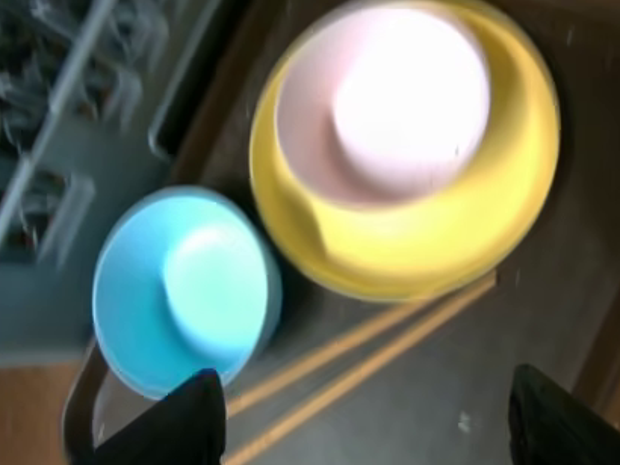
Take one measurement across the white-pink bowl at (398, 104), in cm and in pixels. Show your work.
Physical size ≈ 11.8 cm
Edge pixels: (363, 203), (403, 7)
Size in pixels = √((403 - 363)² + (203 - 7)²) = 200 px
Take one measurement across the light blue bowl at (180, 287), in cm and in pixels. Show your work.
Physical size ≈ 11.7 cm
Edge pixels: (92, 310), (277, 266)
Size in pixels = √((277 - 92)² + (310 - 266)²) = 190 px
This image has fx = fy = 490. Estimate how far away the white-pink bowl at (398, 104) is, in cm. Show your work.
Distance from the camera = focal length × physical size / size in pixels = 490 × 11.8 / 200 = 28.9 cm
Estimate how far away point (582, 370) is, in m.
0.26
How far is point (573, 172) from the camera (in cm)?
27.9
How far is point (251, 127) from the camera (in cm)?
34.1
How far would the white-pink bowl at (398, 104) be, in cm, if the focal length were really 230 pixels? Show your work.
Distance from the camera = focal length × physical size / size in pixels = 230 × 11.8 / 200 = 13.6 cm
